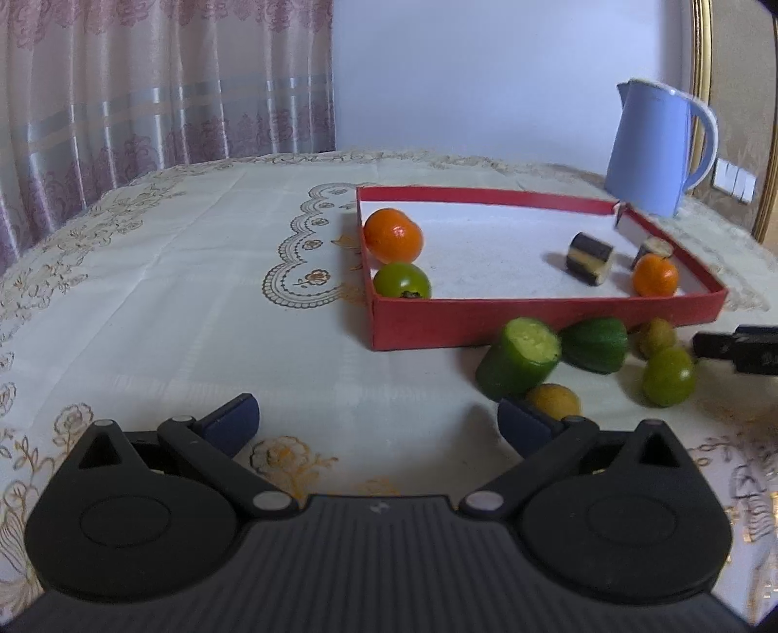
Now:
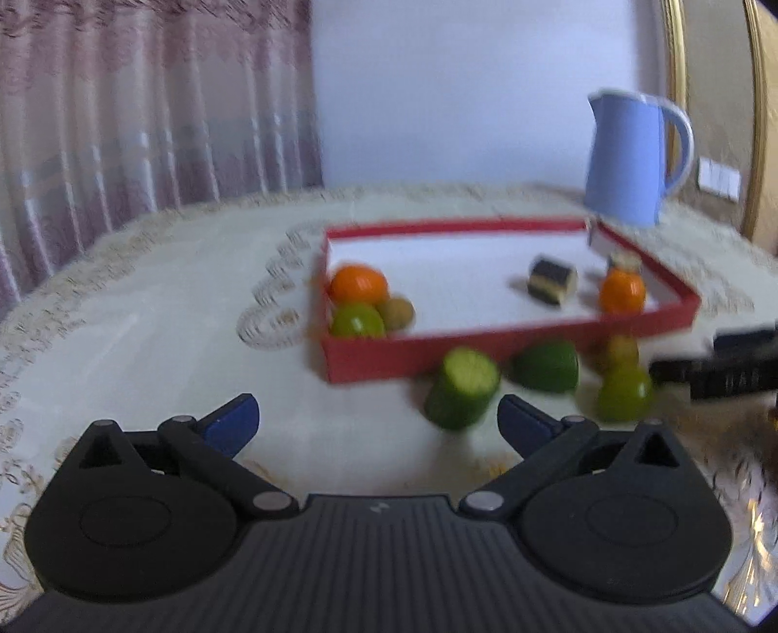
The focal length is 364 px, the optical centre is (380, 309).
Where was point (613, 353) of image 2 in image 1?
[655, 335]
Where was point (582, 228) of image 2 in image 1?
[611, 211]
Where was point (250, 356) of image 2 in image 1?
[278, 316]
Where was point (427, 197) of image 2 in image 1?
[451, 167]
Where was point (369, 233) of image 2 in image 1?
[402, 195]
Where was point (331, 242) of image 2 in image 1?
[361, 201]
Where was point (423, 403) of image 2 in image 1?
[474, 372]
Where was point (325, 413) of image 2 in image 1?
[368, 380]
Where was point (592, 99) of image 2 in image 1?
[621, 85]
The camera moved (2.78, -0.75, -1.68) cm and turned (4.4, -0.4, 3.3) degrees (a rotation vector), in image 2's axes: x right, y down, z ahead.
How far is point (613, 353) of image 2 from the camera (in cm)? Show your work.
Match in image 1: (655, 335)
Lens distortion: too large to triangulate
Depth ≈ 19.4 cm
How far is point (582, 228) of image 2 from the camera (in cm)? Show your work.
Match in image 1: (611, 211)
Lens distortion: too large to triangulate
Depth ≈ 37.7 cm
